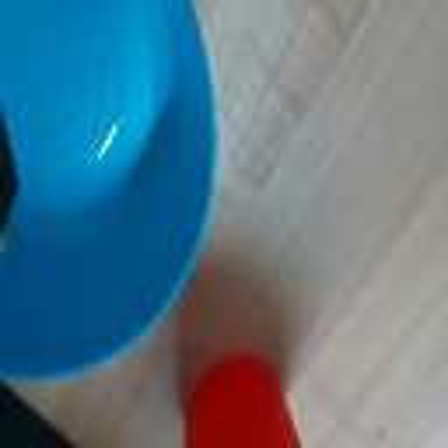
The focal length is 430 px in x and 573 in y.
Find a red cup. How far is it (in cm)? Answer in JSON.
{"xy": [243, 407], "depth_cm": 18.8}
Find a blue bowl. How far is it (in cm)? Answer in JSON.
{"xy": [96, 166], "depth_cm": 17.5}
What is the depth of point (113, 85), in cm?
16.7
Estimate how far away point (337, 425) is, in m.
0.243
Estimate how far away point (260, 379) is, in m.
0.204
